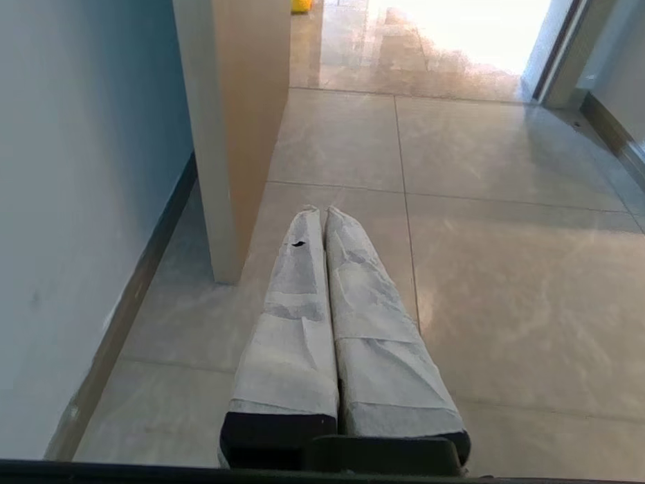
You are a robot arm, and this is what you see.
In the comparison between the spot at pixel 312,108 and the spot at pixel 246,249, the closer to the camera is the spot at pixel 246,249.
The spot at pixel 599,365 has a depth from the camera of 37.1 inches.
The distance from the camera to the spot at pixel 250,199 is 41.4 inches.
In the depth comparison of the spot at pixel 484,74 and the spot at pixel 150,29, the closer one is the spot at pixel 150,29.
The spot at pixel 14,188 sits 20.8 inches from the camera.
Going straight from the spot at pixel 150,29 to the spot at pixel 246,249 covers 20.2 inches.
